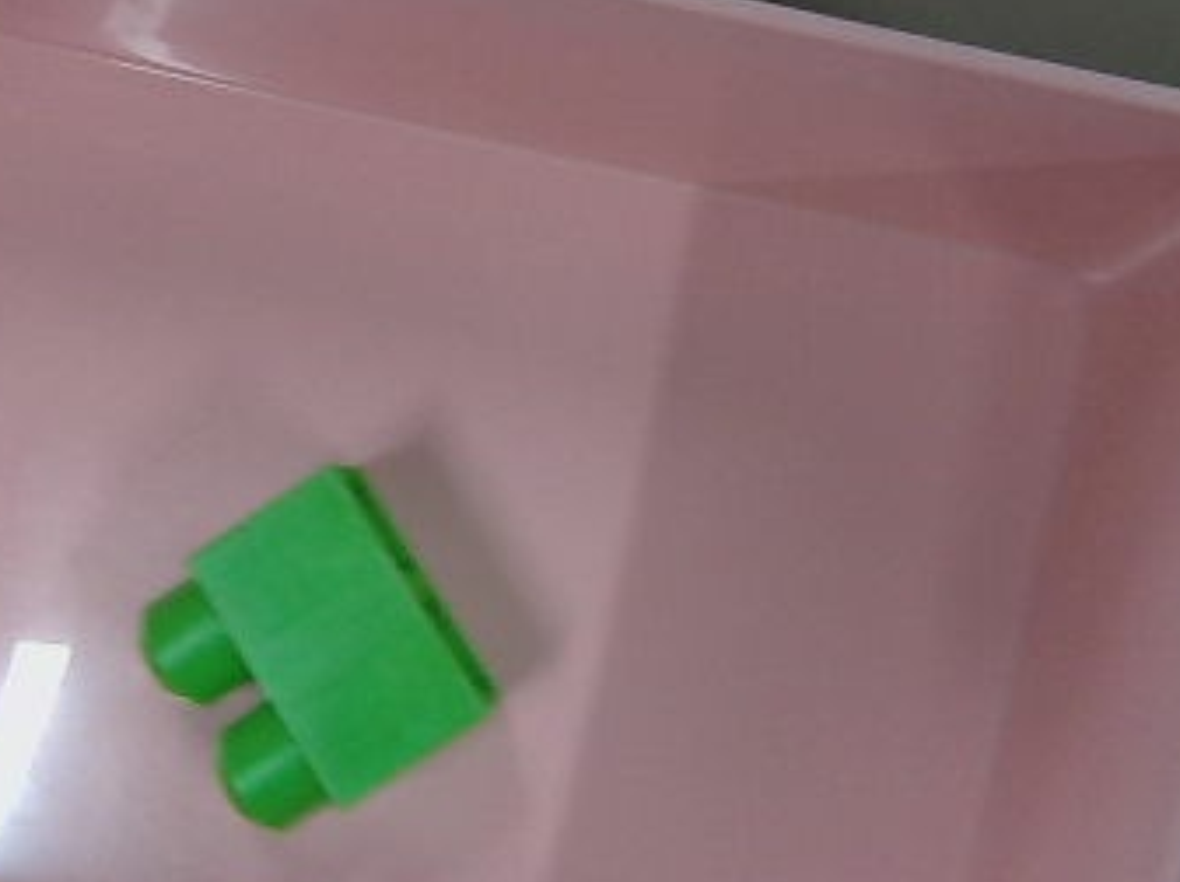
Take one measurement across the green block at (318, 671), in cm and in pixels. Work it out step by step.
True size ≈ 6.1 cm
Edges: (231, 531), (387, 780)
Apparent size = √((387 - 231)² + (780 - 531)²) = 294 px
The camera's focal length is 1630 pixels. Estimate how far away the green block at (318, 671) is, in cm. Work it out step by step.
Depth = focal length · true size / apparent size = 1630 · 6.1 / 294 = 33.8 cm
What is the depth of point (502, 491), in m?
0.377
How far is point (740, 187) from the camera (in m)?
0.375
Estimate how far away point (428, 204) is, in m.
0.385
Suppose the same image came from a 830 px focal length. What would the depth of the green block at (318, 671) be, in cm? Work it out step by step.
Depth = focal length · true size / apparent size = 830 · 6.1 / 294 = 17.2 cm
